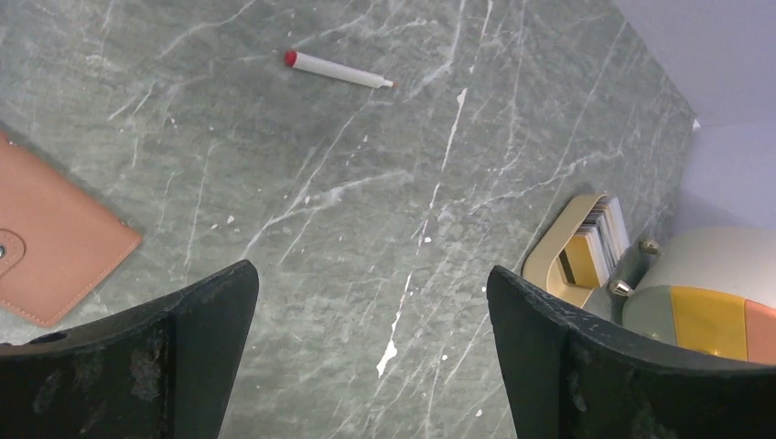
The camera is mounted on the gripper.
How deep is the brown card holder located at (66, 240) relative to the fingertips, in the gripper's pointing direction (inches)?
2.5 in.
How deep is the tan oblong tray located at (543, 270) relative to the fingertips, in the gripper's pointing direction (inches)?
7.3 in.
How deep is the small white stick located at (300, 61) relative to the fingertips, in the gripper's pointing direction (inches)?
9.1 in.
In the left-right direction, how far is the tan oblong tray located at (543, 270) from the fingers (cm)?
19.9 cm right.
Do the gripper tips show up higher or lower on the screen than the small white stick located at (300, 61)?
Lower.
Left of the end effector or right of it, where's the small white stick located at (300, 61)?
Left.
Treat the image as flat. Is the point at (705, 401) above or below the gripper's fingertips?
Below.
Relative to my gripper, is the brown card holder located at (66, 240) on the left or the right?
Left.
